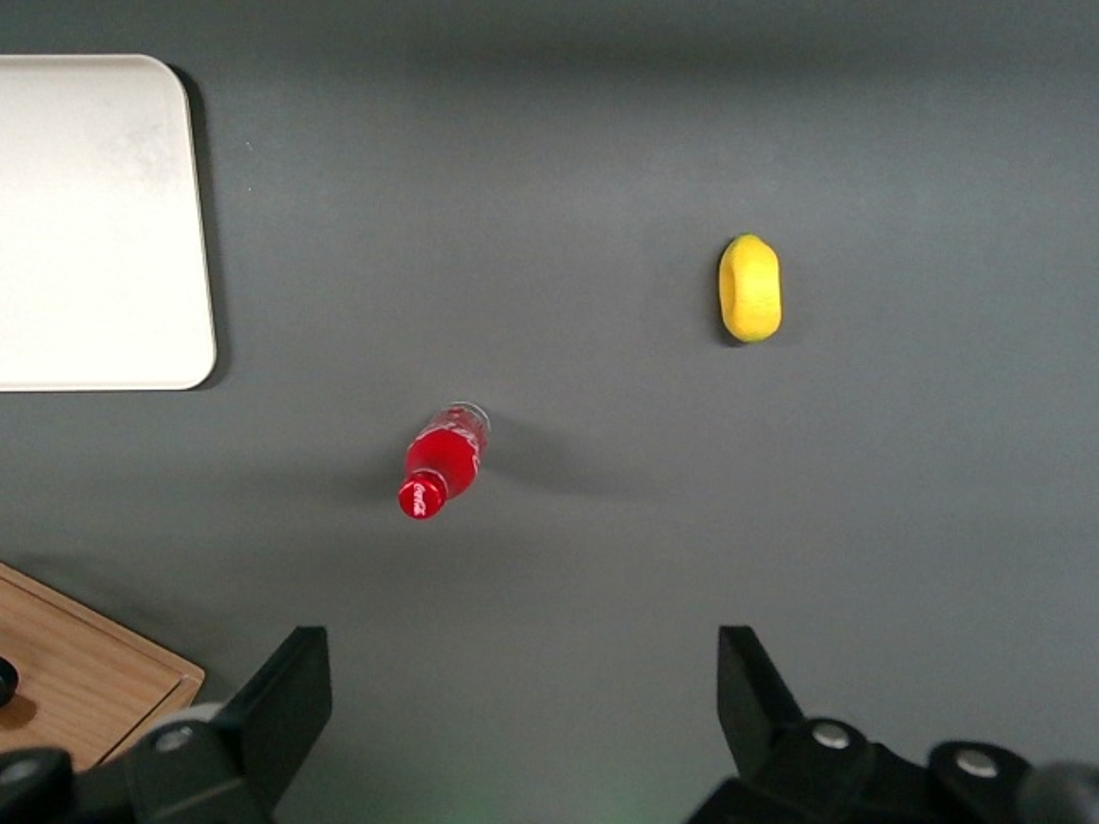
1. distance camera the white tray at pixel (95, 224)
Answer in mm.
556mm
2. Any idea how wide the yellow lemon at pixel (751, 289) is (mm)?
53mm
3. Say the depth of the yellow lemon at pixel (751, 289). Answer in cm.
52.3cm
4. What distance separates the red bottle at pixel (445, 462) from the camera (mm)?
450mm
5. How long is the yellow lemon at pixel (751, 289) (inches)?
3.4in
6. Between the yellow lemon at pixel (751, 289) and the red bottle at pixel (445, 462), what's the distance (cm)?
27.5cm
